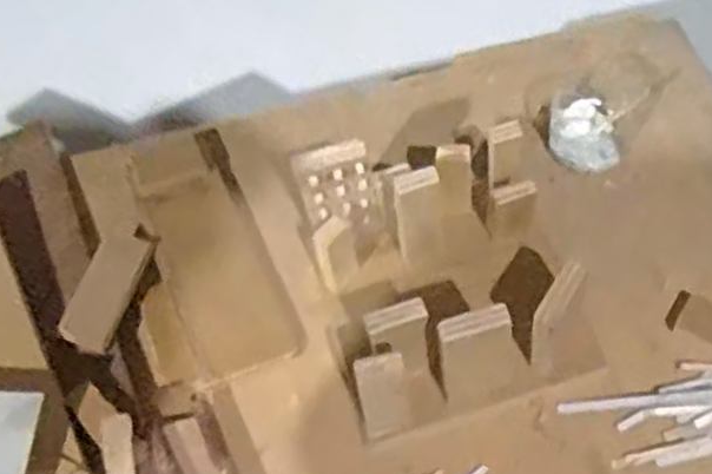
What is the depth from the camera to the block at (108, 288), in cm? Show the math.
Edge pixels: (140, 222), (78, 351)
Actual size across the view: about 10.4 cm
Size in the image = sqrt((140 - 78)^2 + (351 - 222)^2) = 143 px
Focal length: about 830 px
Depth = focal length * actual size / size in the image = 830 * 10.4 / 143 = 60.4 cm
